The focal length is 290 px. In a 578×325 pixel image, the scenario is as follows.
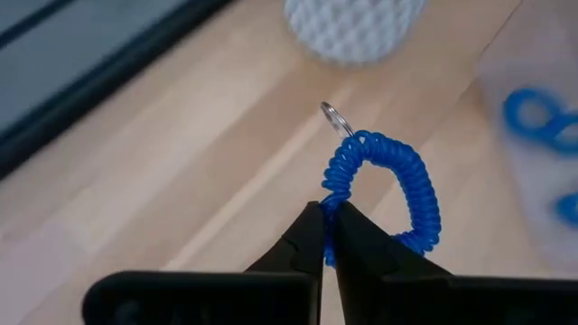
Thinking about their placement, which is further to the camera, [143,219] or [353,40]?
[353,40]

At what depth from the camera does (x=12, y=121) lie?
0.781 feet

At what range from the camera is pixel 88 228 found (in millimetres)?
223

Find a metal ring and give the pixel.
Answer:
(334, 118)

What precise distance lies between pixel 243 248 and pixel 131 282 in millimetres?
197

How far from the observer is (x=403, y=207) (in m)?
0.24

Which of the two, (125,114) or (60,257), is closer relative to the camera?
(60,257)

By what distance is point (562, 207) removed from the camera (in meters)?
0.25

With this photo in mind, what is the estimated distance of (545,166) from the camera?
26.4 cm

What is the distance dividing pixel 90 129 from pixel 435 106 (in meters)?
0.31

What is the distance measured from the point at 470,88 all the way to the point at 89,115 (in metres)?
0.36

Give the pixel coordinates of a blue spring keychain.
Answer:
[397, 181]

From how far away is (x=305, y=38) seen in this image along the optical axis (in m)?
0.28

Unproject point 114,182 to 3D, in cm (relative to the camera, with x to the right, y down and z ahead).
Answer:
(-14.4, 1.4, 23.6)

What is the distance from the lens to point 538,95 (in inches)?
10.92

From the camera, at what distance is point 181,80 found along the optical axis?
0.27 m

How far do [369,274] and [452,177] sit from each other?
0.771ft

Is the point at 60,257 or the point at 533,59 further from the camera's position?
the point at 533,59

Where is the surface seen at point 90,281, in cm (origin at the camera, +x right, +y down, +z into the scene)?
(-14.6, 8.4, 21.1)
